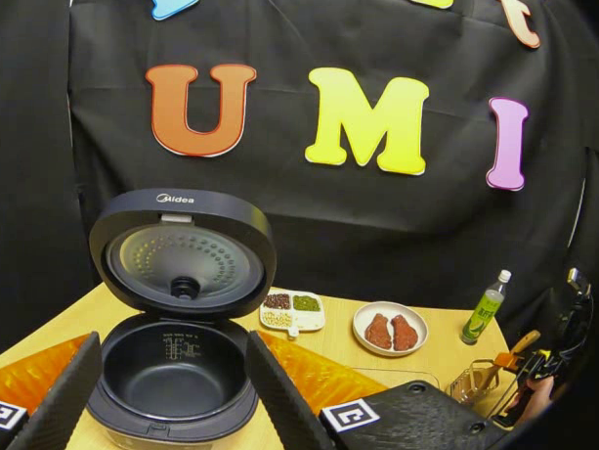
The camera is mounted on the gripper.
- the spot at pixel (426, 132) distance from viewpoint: 78.0 centimetres
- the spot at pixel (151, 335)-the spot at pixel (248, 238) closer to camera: The spot at pixel (248, 238)
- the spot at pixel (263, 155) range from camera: 79.9 centimetres
